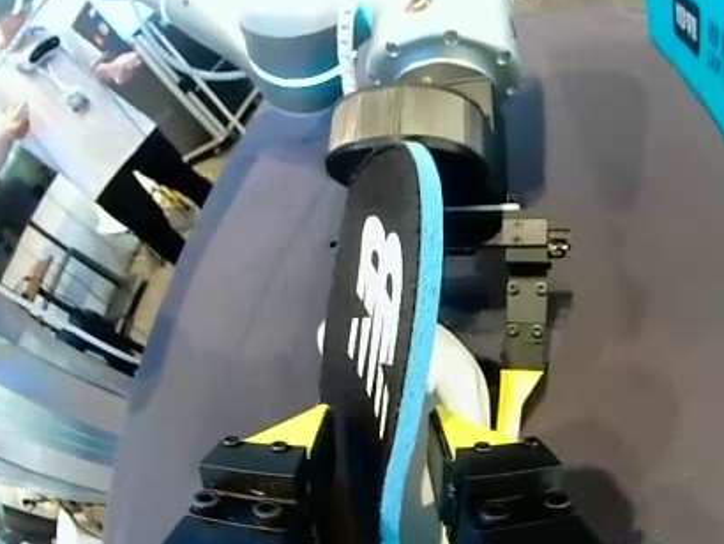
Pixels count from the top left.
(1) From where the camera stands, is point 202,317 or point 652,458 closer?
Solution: Point 202,317 and point 652,458 differ in depth, and the closer of them is point 652,458.
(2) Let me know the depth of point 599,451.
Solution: The camera sees point 599,451 at a depth of 15.4 cm.
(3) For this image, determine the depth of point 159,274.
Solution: Measured from the camera, point 159,274 is 219.4 cm away.
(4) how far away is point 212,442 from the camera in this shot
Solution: From the lens, point 212,442 is about 28.5 cm away.
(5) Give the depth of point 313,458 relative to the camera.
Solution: Judging by eye, point 313,458 is 8.9 cm from the camera.
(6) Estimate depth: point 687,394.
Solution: Measured from the camera, point 687,394 is 13.9 cm away.
